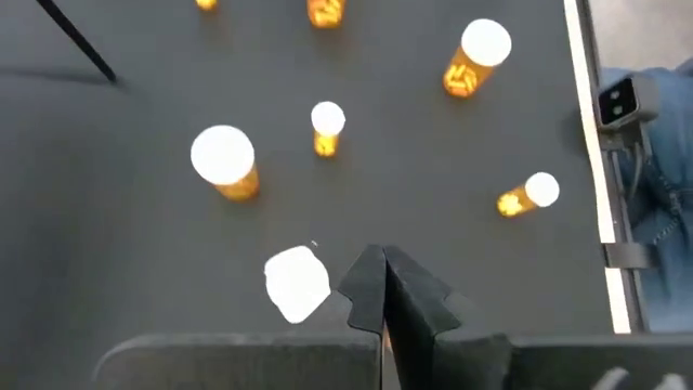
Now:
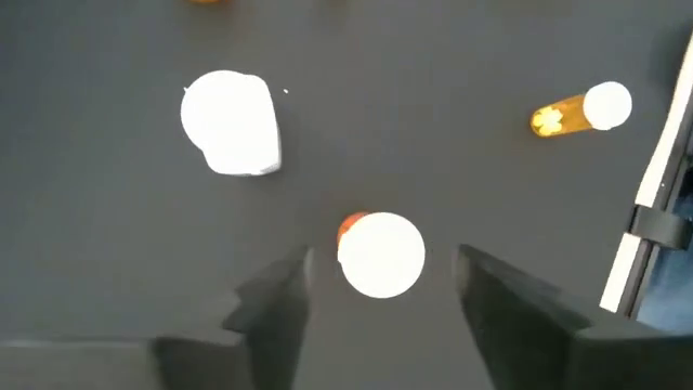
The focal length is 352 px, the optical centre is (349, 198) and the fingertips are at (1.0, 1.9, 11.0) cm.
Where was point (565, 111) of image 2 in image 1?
[519, 194]
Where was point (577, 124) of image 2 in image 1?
[530, 203]
